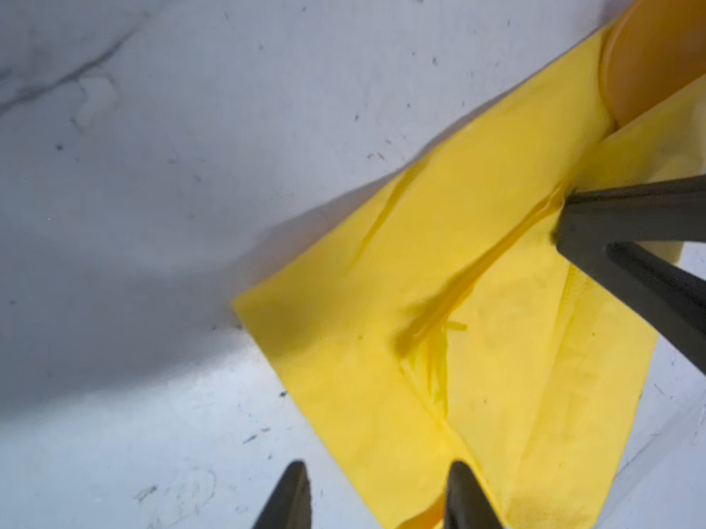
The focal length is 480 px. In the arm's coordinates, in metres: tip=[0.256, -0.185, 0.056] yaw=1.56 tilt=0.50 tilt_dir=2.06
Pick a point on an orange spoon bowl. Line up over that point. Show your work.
Orange spoon bowl: at (670, 39)
Spot straight below the gripper: (315, 390)
Gap right in the picture ≈ 0.109 m
Gap up in the picture ≈ 0.088 m
Picture right, in the arm's axes = (cos(yaw), sin(yaw)) = (cos(1.56), sin(1.56)) = (0.011, 1.000)
Picture up, in the arm's axes = (-sin(yaw), cos(yaw)) = (-1.000, 0.011)
Move = gap right · picture right + gap up · picture up = 0.109 · (0.011, 1.000) + 0.088 · (-1.000, 0.011) = (-0.087, 0.110) m
Goal = tip + move = (0.256, -0.185) + (-0.087, 0.110) = (0.169, -0.075) m
Distance to move = √((-0.087)² + 0.110²) = 0.140 m
Already lined up (within 0.02 m)? 0.140 ≥ 0.02, so no
